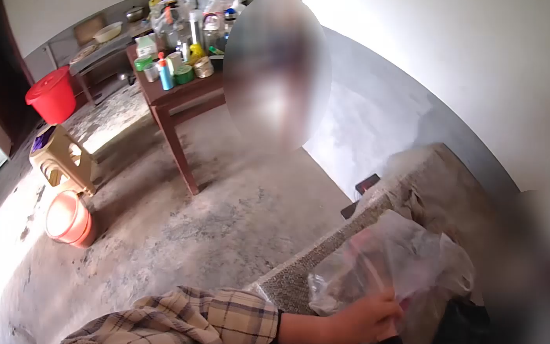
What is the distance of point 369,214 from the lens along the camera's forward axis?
0.628 meters

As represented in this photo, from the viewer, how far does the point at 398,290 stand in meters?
0.322

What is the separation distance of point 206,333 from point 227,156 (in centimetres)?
157.7

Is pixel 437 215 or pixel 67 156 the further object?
pixel 67 156

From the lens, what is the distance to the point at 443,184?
682 mm

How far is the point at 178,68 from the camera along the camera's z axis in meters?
0.982

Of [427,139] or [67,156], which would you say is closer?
[427,139]

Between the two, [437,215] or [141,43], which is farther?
[141,43]

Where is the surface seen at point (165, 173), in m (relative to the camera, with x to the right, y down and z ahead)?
(-0.832, -0.001, 1.703)

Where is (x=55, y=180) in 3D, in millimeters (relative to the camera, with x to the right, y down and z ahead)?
(-2036, -3, 1544)

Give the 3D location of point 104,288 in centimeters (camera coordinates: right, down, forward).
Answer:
(-116.2, 74.4, 118.2)

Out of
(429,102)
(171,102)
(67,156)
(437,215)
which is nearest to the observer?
(437,215)

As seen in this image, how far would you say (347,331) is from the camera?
0.273 meters

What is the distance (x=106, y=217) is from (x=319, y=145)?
5.466 feet

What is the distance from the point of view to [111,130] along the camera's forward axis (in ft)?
6.817

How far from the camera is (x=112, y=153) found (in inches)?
72.53

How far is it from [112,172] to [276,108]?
1448 millimetres

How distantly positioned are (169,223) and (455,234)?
1539mm

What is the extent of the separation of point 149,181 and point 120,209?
0.319m

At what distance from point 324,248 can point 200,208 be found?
1.153 metres

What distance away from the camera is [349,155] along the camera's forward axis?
1.391m

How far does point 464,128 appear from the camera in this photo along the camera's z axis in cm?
70.0

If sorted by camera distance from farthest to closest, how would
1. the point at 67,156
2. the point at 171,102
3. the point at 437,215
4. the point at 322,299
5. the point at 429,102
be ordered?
the point at 67,156
the point at 171,102
the point at 429,102
the point at 437,215
the point at 322,299
